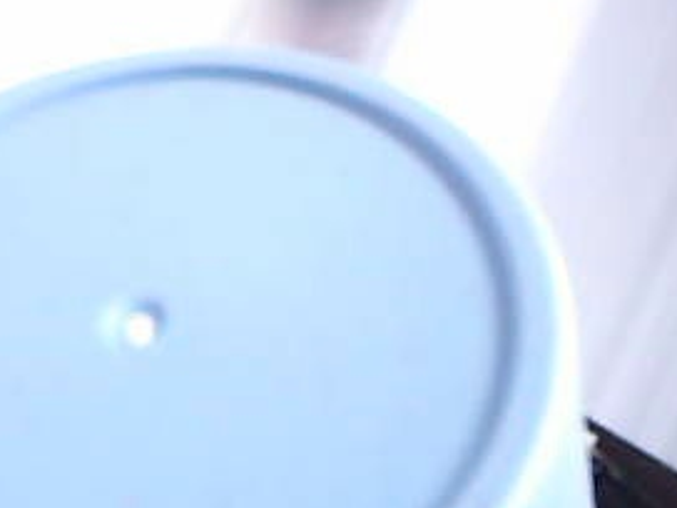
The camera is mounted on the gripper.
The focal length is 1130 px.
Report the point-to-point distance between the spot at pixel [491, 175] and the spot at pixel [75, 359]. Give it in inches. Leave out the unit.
1.4
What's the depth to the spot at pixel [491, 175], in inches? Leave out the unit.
3.5
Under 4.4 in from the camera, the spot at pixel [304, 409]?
yes
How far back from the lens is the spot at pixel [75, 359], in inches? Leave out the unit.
3.2
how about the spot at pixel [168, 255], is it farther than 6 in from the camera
no
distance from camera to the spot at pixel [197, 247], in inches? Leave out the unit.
3.4
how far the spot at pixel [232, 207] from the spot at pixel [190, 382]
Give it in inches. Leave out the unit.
0.6
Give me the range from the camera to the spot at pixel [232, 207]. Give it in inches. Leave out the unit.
3.5
